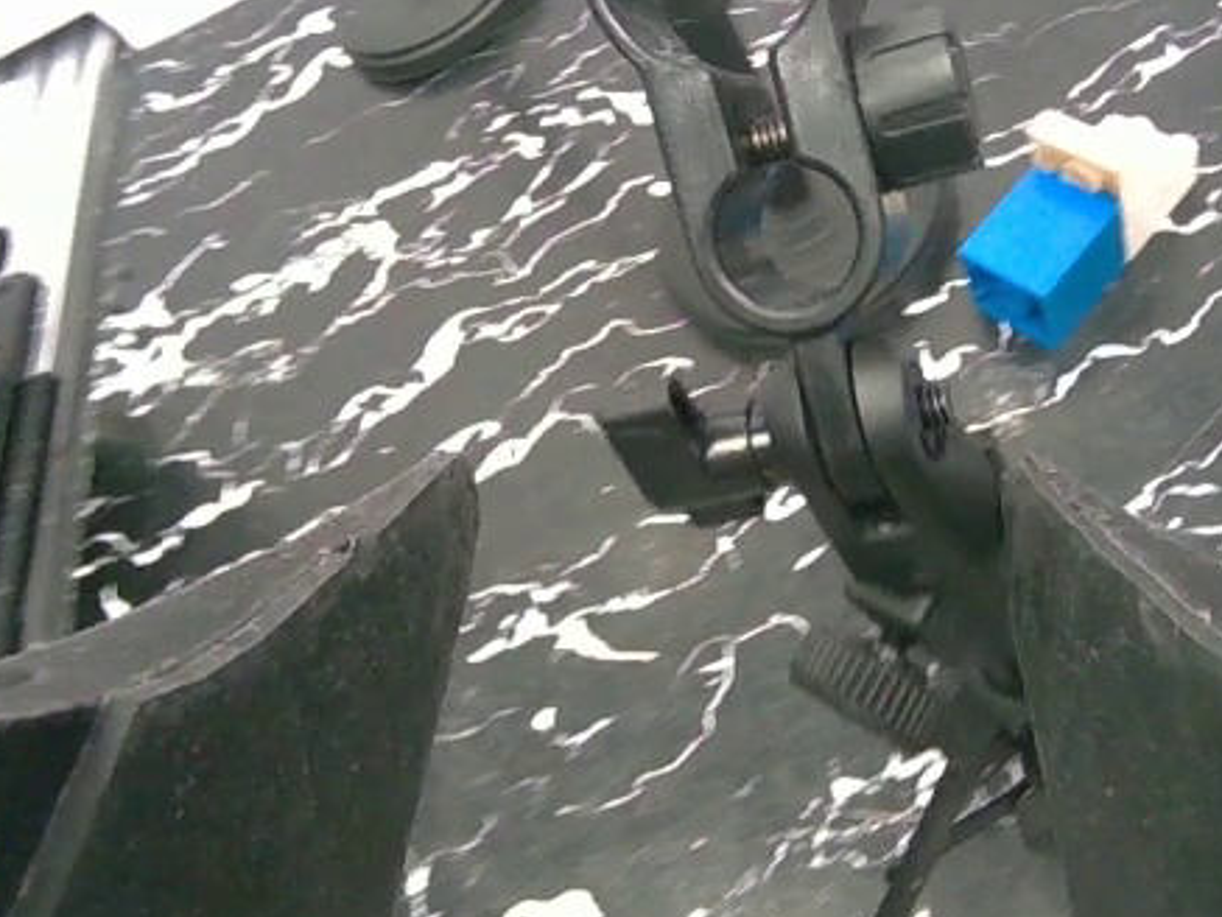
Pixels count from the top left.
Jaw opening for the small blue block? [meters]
0.049 metres.
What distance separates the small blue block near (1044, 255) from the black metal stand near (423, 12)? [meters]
0.345 metres.
